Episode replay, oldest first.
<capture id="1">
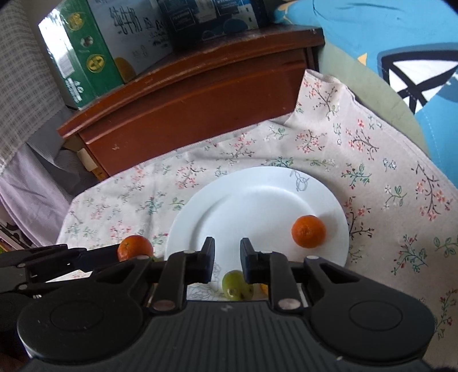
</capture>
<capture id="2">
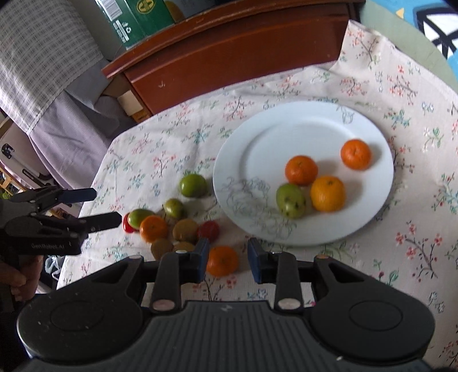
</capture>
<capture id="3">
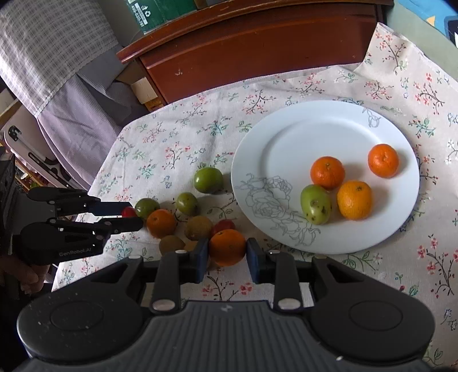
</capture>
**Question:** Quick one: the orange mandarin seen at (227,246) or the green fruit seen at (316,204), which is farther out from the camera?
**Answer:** the green fruit

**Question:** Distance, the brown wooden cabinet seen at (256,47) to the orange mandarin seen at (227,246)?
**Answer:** about 0.322 m

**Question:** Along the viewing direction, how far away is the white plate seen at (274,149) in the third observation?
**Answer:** about 0.241 m

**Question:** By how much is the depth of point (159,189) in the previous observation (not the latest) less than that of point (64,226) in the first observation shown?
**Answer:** 0.072 m

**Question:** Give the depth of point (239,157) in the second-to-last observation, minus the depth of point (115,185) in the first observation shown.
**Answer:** -0.137 m

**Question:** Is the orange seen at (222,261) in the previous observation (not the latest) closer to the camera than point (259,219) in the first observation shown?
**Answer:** yep

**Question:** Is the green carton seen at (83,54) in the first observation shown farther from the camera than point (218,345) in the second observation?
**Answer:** yep

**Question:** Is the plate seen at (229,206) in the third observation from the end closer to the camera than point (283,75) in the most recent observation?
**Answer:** yep

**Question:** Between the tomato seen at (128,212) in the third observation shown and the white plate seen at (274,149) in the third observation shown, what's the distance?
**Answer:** about 0.193 m

